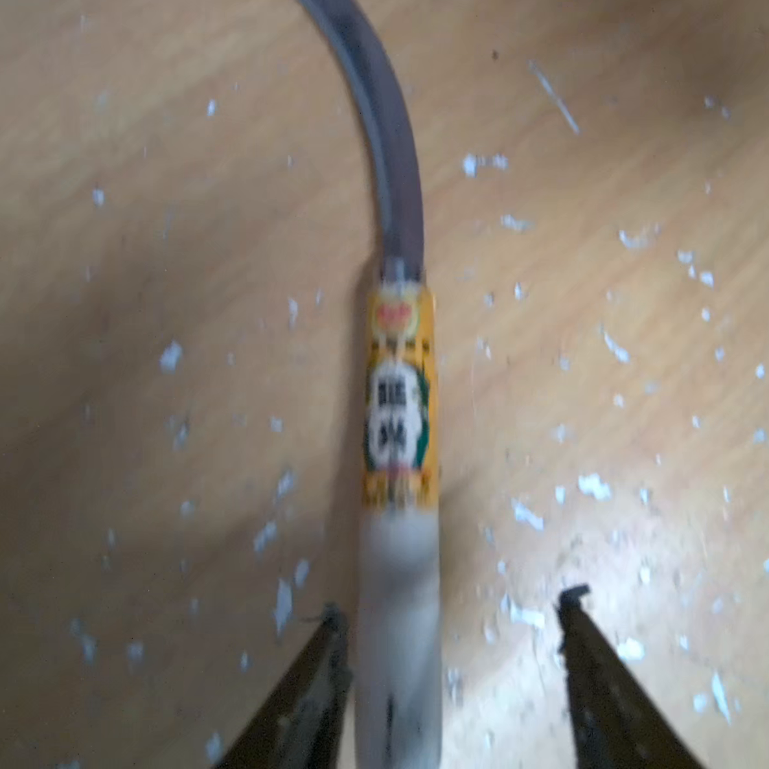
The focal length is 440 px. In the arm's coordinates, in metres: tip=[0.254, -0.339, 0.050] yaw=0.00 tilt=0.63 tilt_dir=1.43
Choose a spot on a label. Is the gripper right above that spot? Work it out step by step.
Label: at (400, 427)
Going straight down, the gripper lands at: (438, 596)
Gap right in the image ≈ -0.011 m
Gap up in the image ≈ 0.043 m
Image right, in the arm's axes = (cos(yaw), sin(yaw)) = (cos(0.00), sin(0.00)) = (1.000, 0.000)
Image up, in the arm's axes = (-sin(yaw), cos(yaw)) = (0.000, 1.000)
Move = gap right × image right + gap up × image up = -0.011 × (1.000, 0.000) + 0.043 × (0.000, 1.000) = (-0.011, 0.043) m
New position = tip + move = (0.254, -0.339) + (-0.011, 0.043) = (0.243, -0.296) m
Length of the move = √((-0.011)² + 0.043²) = 0.044 m
Lined up (within 0.02 m)? 0.044 ≥ 0.02, so no
